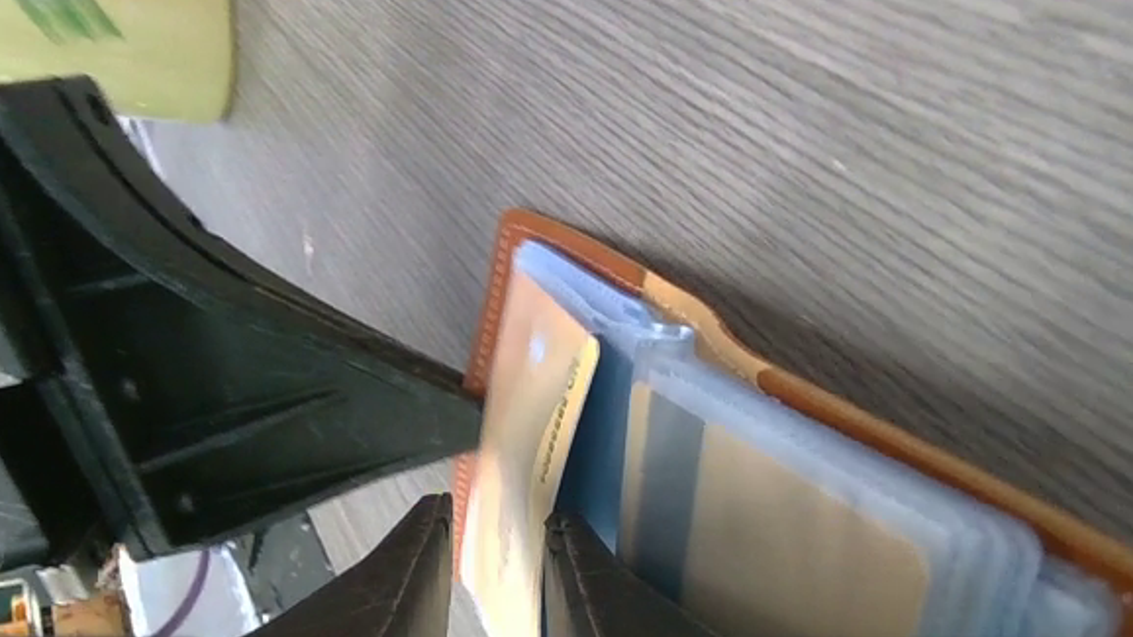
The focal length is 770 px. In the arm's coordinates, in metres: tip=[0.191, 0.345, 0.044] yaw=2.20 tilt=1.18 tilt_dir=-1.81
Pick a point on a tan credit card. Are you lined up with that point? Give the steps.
Tan credit card: at (547, 355)
Going straight down, the gripper lands at: (606, 503)
Offset right in the picture ≈ 0.001 m
Offset up in the picture ≈ 0.030 m
Picture right, in the arm's axes = (cos(yaw), sin(yaw)) = (cos(2.20), sin(2.20)) = (-0.589, 0.808)
Picture up, in the arm's axes = (-sin(yaw), cos(yaw)) = (-0.808, -0.589)
Move = offset right · picture right + offset up · picture up = 0.001 · (-0.589, 0.808) + 0.030 · (-0.808, -0.589) = (-0.025, -0.017) m
Goal = tip + move = (0.191, 0.345) + (-0.025, -0.017) = (0.166, 0.328) m
Length of the move = √((-0.025)² + (-0.017)²) = 0.030 m
Lined up (within 0.02 m)? 0.030 ≥ 0.02, so no
